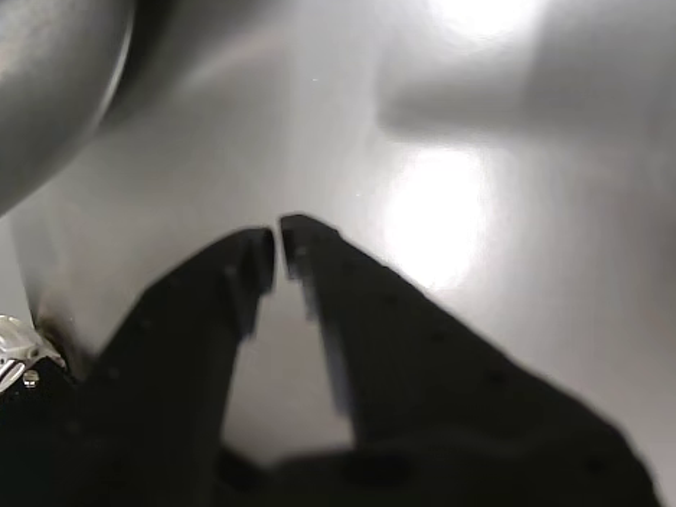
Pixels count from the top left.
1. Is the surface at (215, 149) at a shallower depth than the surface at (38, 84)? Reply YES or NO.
NO.
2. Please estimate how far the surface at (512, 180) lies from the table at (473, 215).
0.5 in.
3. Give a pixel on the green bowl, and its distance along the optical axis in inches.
No green bowl visible.
